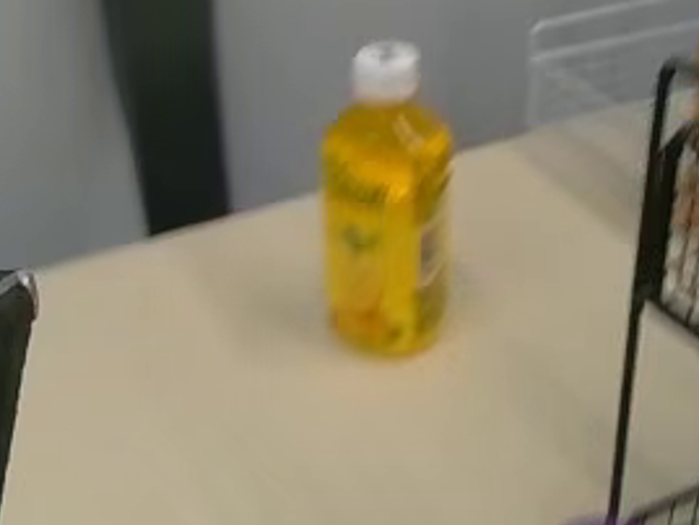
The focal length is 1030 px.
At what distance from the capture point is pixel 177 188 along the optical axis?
77.5cm

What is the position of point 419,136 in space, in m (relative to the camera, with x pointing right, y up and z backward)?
(0.032, 0.059, -0.472)

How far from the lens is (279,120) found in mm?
802

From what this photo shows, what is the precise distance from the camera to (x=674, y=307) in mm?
298

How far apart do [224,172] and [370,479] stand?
0.39 meters

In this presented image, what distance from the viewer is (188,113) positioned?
746 millimetres

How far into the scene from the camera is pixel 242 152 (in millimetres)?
800

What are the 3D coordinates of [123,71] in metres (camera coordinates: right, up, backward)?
(-0.162, 0.137, -0.718)

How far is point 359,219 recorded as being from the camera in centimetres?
48.0

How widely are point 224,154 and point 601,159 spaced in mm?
282

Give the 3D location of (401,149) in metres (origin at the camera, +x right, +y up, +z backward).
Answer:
(0.023, 0.052, -0.467)

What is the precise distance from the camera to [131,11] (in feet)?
2.25

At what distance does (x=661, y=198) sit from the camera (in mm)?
280

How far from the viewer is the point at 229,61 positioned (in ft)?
2.48
